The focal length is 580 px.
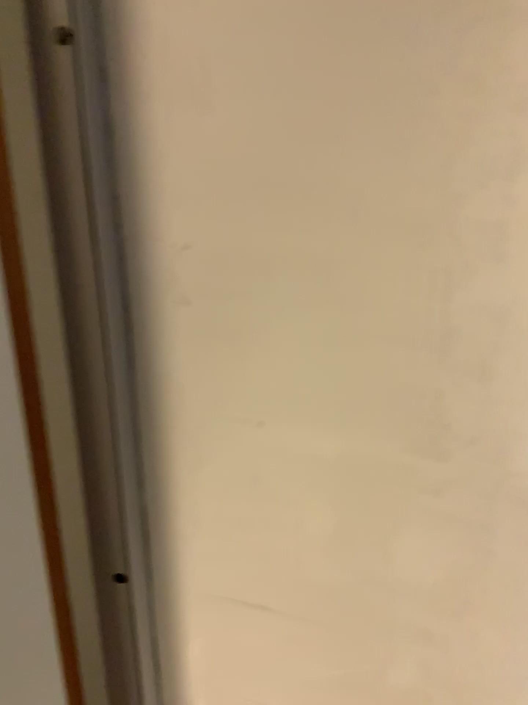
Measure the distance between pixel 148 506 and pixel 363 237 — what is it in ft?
1.20

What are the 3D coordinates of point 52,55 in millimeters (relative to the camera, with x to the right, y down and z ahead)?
(-186, -255, 516)

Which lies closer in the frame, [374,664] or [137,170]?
[137,170]

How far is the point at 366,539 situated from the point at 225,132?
0.43 m

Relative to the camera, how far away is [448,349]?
54cm

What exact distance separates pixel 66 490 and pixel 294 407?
1.42 ft

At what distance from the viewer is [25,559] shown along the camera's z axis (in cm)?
56

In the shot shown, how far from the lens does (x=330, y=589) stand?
642mm

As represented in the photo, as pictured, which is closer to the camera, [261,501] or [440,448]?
[440,448]

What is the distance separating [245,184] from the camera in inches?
20.9

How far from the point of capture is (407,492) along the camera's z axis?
1.93 feet

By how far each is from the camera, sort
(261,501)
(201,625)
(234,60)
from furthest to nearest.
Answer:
(201,625) > (261,501) > (234,60)

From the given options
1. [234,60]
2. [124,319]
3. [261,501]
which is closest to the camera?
[234,60]

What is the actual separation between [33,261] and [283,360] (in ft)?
1.19

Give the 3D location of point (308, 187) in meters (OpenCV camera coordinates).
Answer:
(0.04, -0.14, 0.52)

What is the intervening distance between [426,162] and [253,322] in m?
0.21

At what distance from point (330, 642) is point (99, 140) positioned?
0.58 m

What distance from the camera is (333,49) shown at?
1.59 feet

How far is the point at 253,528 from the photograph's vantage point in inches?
25.0

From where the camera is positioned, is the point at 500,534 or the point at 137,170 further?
the point at 500,534

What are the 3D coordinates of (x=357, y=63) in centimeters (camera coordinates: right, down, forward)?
(8, -23, 48)

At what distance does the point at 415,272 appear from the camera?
20.6 inches

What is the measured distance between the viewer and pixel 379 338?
1.80 ft
